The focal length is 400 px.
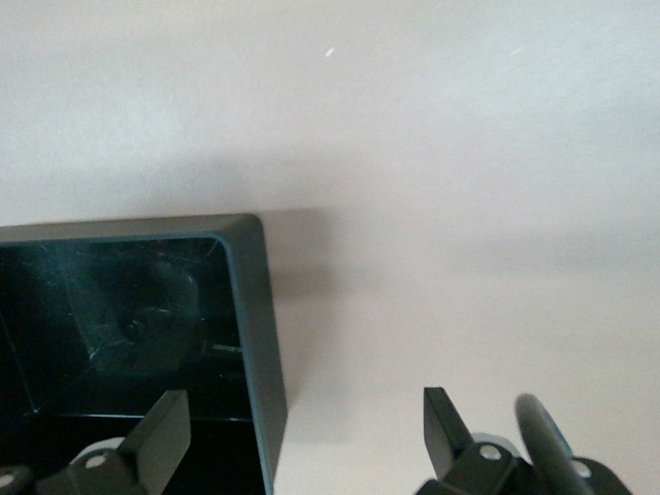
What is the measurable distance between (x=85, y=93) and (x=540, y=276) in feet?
1.39

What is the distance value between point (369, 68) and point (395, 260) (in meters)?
0.16

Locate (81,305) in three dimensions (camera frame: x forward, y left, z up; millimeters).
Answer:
(390, 247, -56)

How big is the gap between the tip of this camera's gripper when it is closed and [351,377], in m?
0.24

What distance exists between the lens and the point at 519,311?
348 mm

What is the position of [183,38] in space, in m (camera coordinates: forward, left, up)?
(0.319, 0.121, 0.170)

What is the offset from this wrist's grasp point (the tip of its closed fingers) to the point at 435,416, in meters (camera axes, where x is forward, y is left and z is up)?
(-0.036, -0.044, 0.006)

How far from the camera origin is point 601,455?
378 mm

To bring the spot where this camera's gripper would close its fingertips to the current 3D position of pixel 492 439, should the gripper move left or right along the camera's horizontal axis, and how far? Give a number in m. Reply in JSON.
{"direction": "right", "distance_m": 0.053}

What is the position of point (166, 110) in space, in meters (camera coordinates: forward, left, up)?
(0.339, 0.142, 0.118)

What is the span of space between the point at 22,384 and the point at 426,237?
0.44 meters

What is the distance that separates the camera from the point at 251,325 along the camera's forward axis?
278mm

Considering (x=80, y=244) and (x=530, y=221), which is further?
(x=80, y=244)

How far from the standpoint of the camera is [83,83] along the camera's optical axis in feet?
1.12

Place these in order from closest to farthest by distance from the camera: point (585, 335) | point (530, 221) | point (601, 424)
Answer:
point (530, 221)
point (585, 335)
point (601, 424)

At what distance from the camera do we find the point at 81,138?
355 millimetres

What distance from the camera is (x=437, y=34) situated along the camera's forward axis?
294mm

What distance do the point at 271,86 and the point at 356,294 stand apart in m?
0.19

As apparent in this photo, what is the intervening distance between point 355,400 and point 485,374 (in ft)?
0.42

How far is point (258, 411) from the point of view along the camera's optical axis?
277 mm

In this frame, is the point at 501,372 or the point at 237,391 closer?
the point at 501,372

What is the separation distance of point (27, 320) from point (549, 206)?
50.2 centimetres

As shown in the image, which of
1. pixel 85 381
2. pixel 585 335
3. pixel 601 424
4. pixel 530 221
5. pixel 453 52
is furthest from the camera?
pixel 85 381

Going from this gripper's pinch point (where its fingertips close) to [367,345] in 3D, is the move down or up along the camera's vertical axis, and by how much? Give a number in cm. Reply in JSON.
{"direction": "down", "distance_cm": 3.2}

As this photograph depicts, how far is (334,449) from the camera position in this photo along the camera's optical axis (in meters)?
0.42

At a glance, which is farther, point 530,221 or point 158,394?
point 158,394

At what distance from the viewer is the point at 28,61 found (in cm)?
34.2
